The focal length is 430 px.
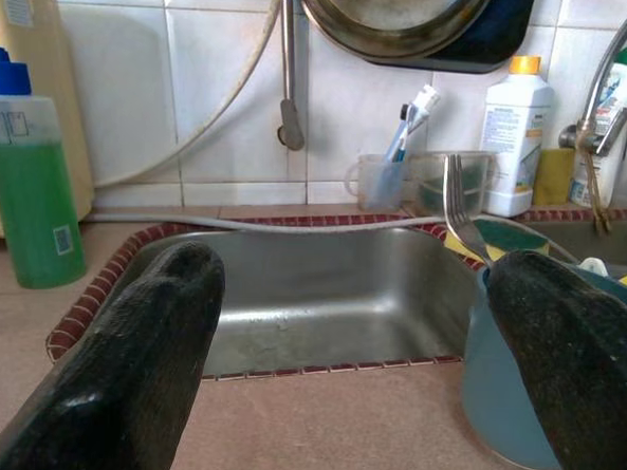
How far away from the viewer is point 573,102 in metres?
0.697

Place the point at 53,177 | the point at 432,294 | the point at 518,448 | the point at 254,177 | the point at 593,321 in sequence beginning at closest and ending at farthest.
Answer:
the point at 593,321 < the point at 518,448 < the point at 53,177 < the point at 432,294 < the point at 254,177

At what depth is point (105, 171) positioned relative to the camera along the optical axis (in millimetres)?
629

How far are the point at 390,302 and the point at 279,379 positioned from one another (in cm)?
38.0

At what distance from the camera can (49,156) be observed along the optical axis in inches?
15.01

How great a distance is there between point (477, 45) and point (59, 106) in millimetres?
555

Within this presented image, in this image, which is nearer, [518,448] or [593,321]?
[593,321]

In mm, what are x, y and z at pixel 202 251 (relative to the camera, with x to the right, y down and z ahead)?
(-25, 4, 96)

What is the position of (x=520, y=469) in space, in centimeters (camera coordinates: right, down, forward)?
(11.3, 12.8, 22.6)

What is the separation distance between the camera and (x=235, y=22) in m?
0.590

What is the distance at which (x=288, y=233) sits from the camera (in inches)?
23.62

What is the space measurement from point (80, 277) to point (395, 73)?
0.507 meters

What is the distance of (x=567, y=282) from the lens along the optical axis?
7.9cm

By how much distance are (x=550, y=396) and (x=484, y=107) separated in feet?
2.075

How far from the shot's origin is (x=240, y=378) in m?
0.294

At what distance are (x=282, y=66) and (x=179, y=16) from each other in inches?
5.98

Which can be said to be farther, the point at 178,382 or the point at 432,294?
the point at 432,294

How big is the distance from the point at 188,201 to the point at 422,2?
1.418 feet

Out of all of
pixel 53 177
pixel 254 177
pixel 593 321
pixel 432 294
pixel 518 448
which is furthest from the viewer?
pixel 254 177

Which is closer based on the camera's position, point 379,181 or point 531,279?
point 531,279

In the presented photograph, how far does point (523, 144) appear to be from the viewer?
0.598 metres

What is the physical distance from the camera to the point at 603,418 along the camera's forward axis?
63mm

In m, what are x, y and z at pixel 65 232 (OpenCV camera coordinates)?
(-0.236, -0.002, 0.406)
